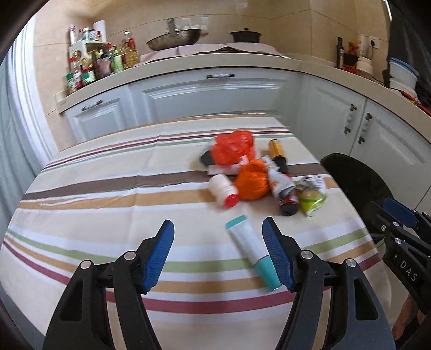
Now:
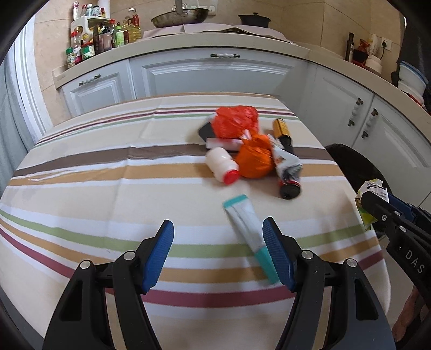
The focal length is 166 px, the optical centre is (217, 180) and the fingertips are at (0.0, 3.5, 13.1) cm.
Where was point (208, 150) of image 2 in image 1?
[209, 177]
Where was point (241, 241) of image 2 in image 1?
[242, 256]
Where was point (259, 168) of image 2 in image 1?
[256, 191]
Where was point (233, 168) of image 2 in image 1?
[233, 192]
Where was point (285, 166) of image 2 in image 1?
[280, 190]
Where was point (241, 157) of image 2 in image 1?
[240, 181]
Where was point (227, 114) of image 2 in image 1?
[224, 143]
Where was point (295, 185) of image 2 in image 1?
[292, 203]
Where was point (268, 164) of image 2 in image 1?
[265, 187]
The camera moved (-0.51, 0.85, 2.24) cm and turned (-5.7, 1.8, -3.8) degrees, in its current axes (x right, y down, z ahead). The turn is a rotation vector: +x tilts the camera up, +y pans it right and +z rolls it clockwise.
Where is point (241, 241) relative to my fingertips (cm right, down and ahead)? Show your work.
Same point in image 1: (242, 256)
Lens distortion: too large to triangulate
Depth ≈ 13.2 cm
Right of the camera ≈ 2.0 cm
Down from the camera ≈ 5.1 cm
Offset = (right, down, depth) − fingertips = (2.0, 5.1, 13.2) − (0.0, 3.5, 13.1) = (2.0, 1.6, 0.1) cm
Between the fingers? maybe
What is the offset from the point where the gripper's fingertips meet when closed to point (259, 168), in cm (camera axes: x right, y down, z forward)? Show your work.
Same point in image 1: (256, 191)
Lens distortion: small
Without the rotation = (256, 191) rotated by (5.7, -1.8, 3.8) degrees = (250, 177)
Shift in x = 250 − 259 = -9 px, too small to triangulate
Depth ≈ 16.4 cm
Right of the camera = (x − centre x) × depth ÷ focal length = (259 − 217) × 16.4 ÷ 166 = 4.1 cm
Down from the camera = (y − centre y) × depth ÷ focal length = (168 − 180) × 16.4 ÷ 166 = -1.2 cm
Offset = (right, down, depth) − fingertips = (4.1, -1.2, 16.4) − (0.0, 3.5, 13.1) = (4.1, -4.7, 3.3) cm
Between the fingers? no
